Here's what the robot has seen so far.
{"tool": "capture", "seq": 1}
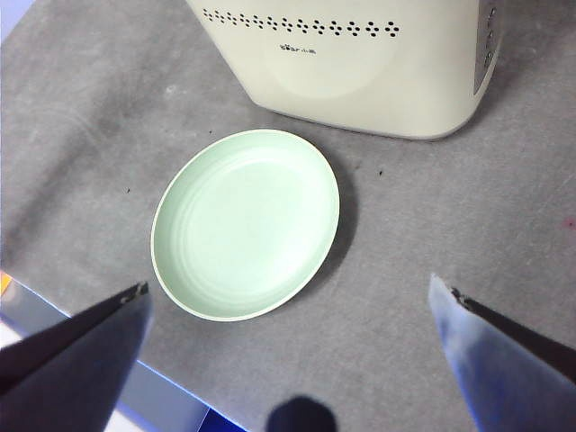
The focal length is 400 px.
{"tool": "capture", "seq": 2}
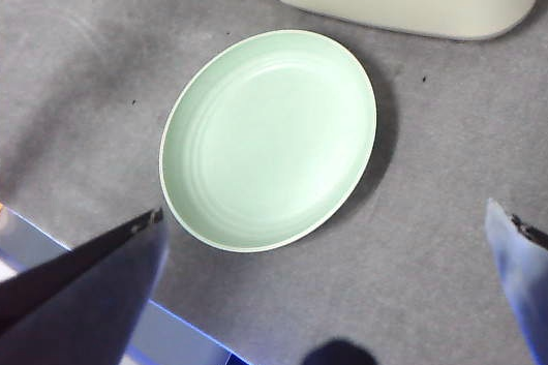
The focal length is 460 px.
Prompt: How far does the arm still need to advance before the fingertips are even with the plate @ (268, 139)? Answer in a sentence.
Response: Depth-wise, along the approach, the plate @ (268, 139) lies in front of the fingers by 26.5 cm.

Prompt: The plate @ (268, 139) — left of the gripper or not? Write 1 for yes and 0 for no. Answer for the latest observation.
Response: 1

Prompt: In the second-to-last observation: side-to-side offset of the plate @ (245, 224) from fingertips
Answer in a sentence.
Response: To be in line with the plate @ (245, 224), the fingertips should slide 5.0 cm to the left.

